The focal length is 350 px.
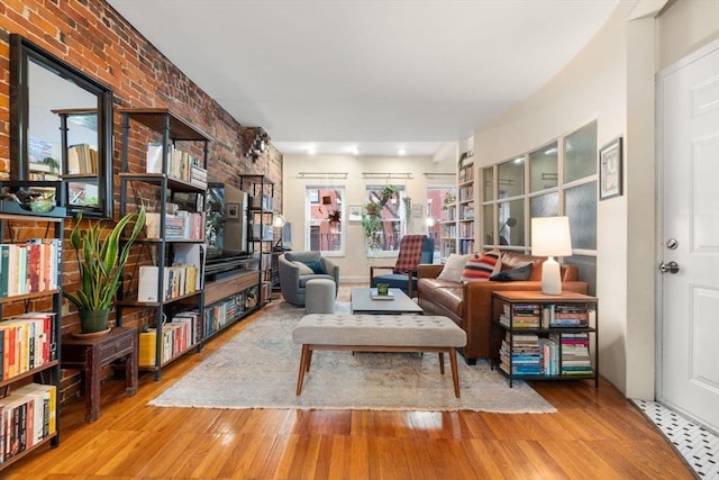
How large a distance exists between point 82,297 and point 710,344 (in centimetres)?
351

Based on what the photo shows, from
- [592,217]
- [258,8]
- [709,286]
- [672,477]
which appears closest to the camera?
[672,477]

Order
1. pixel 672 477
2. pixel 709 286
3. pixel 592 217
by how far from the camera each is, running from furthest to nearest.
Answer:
pixel 592 217
pixel 709 286
pixel 672 477

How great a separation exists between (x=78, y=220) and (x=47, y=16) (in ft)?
3.70

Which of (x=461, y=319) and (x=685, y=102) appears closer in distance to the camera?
(x=685, y=102)

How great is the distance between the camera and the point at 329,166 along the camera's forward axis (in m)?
7.50

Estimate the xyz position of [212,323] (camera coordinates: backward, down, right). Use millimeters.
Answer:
(-3465, 829, -1462)

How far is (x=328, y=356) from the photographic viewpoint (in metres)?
2.91

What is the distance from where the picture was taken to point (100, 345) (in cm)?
192

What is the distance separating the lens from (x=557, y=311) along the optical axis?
2.44 metres

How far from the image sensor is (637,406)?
214 cm

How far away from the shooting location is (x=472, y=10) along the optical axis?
237cm

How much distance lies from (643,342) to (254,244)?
4.59 m

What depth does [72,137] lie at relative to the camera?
81.9 inches

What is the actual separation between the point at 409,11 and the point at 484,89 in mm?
1576

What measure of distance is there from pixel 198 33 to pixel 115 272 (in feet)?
6.19

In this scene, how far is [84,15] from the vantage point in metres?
2.17

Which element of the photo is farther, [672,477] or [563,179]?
[563,179]

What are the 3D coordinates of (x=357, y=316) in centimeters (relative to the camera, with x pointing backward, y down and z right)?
(-263, 58, -1)

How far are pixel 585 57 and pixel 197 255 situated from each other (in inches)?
143

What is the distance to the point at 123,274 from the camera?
100.0 inches

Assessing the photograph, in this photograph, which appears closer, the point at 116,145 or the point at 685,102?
the point at 685,102

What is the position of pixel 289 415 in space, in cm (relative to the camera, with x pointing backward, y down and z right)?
(-200, 101, -40)
